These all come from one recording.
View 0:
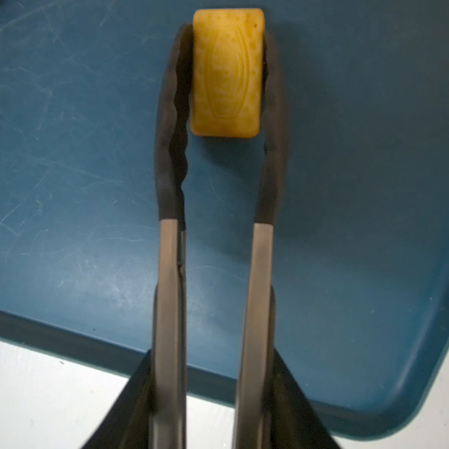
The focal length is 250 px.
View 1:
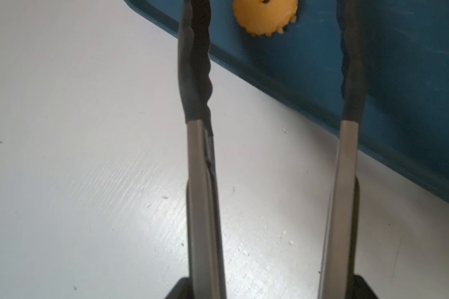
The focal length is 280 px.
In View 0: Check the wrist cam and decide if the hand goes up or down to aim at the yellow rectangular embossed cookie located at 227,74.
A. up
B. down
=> A
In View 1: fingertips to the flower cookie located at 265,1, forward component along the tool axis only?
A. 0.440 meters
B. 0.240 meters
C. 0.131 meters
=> C
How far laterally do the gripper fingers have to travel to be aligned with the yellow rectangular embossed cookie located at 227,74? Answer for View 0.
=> 0.009 meters right
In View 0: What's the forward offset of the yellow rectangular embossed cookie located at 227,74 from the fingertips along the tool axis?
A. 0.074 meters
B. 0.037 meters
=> A
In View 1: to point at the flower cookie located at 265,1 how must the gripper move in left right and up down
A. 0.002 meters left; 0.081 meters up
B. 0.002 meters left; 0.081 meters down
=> A
